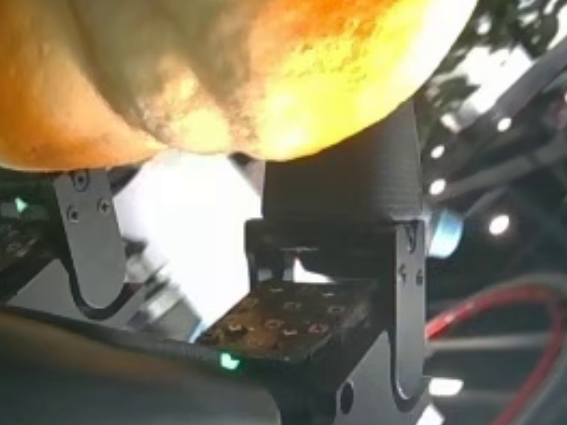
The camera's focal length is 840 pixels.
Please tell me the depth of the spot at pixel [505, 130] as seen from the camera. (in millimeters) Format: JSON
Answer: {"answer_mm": 5600}
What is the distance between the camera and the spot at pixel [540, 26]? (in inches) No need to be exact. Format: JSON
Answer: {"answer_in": 170}
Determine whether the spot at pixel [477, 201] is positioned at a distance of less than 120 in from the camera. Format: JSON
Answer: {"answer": false}
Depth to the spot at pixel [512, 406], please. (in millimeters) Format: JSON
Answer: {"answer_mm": 4524}
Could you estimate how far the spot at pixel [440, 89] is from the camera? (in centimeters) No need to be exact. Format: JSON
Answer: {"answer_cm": 446}
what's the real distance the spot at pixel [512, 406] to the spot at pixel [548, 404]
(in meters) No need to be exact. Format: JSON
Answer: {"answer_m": 0.28}
